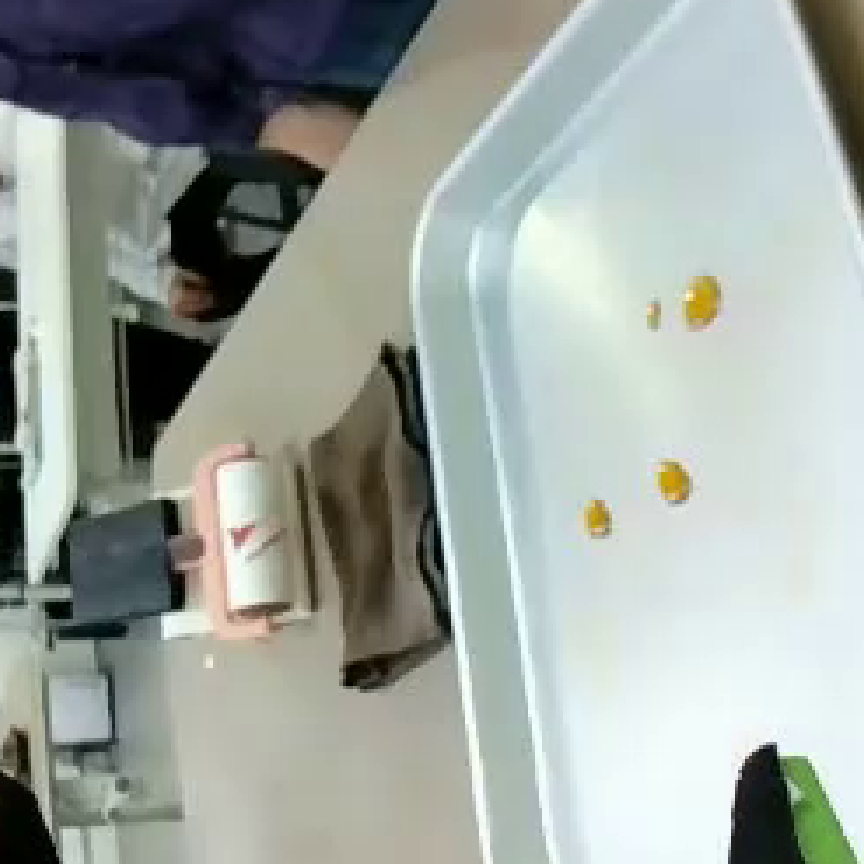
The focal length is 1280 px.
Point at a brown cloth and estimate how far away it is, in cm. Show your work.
Location: (365, 459)
Edge pixels: (357, 394), (396, 675)
Span in the image = √((396 − 357)² + (675 − 394)²) = 284 px
True span ≈ 16.7 cm
Distance = focal length × true span / span in the image = 1280 × 16.7 / 284 = 75.3 cm
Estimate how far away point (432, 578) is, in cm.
64.4
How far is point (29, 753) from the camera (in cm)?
241.0
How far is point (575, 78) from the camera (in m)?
0.52
